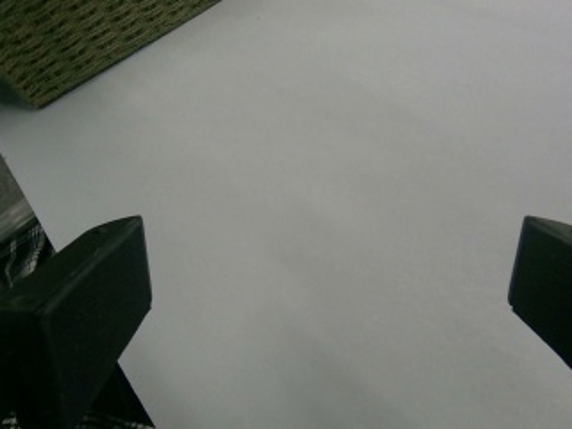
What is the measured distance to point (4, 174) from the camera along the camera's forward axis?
121.6cm

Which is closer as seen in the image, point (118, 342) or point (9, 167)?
point (118, 342)

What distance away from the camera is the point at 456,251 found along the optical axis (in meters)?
0.224

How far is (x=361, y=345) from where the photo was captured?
0.676 ft

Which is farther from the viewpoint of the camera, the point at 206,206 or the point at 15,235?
the point at 15,235

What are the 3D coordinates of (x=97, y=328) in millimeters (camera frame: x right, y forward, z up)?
(-35, 72, -21)

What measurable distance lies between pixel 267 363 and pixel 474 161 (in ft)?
0.598

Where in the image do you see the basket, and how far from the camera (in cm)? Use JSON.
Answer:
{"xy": [75, 34], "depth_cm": 35.0}

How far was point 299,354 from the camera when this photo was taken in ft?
0.688

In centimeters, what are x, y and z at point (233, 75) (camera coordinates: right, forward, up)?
(-4.6, 34.4, 12.3)

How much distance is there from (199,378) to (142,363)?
36 mm

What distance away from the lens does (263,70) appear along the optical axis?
1.119 ft

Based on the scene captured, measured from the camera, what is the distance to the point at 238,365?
0.213m

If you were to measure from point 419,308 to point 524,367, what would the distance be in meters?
0.055

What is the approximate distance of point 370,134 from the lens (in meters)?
0.281

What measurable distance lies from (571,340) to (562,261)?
1.6 centimetres

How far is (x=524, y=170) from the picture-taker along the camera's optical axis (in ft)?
0.798

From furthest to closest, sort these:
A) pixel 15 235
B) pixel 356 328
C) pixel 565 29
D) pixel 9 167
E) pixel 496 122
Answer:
pixel 15 235, pixel 9 167, pixel 565 29, pixel 496 122, pixel 356 328
